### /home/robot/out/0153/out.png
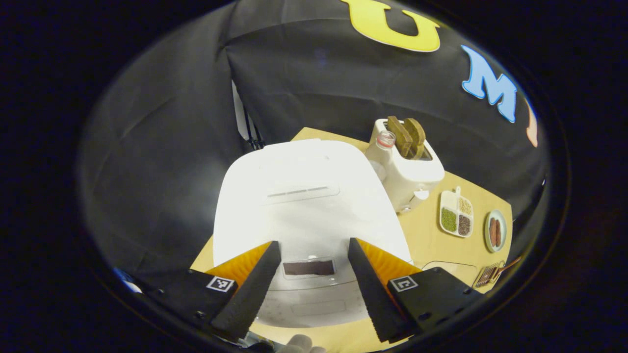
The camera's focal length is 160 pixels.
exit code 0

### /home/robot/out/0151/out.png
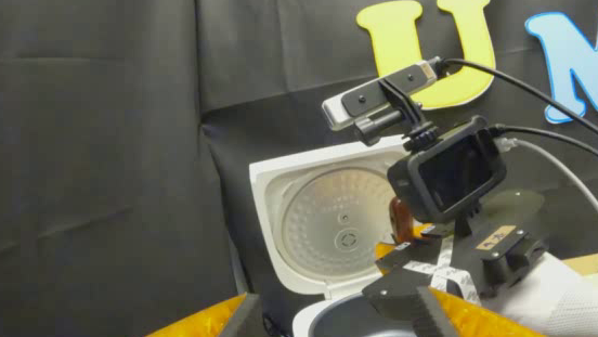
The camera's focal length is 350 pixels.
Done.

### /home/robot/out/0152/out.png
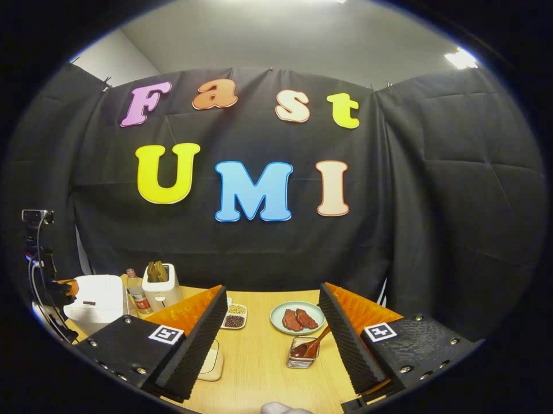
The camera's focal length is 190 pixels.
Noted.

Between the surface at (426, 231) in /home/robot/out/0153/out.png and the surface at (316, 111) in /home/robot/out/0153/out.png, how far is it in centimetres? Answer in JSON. {"result_cm": 62.8}
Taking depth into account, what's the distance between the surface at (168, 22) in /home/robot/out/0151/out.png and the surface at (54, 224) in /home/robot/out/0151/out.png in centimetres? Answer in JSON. {"result_cm": 72.8}
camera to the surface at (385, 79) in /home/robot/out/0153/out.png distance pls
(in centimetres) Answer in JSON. {"result_cm": 38.8}
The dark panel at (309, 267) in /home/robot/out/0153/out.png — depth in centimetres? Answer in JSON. {"result_cm": 14.7}
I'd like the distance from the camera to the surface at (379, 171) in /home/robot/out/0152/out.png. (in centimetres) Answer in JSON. {"result_cm": 90.1}
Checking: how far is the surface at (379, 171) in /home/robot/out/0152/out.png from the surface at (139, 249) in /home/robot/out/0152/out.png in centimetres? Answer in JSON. {"result_cm": 134.6}
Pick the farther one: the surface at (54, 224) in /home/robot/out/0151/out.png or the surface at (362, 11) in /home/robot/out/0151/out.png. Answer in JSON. {"result": "surface at (362, 11) in /home/robot/out/0151/out.png"}
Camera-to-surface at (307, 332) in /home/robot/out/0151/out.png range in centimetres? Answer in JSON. {"result_cm": 49.7}
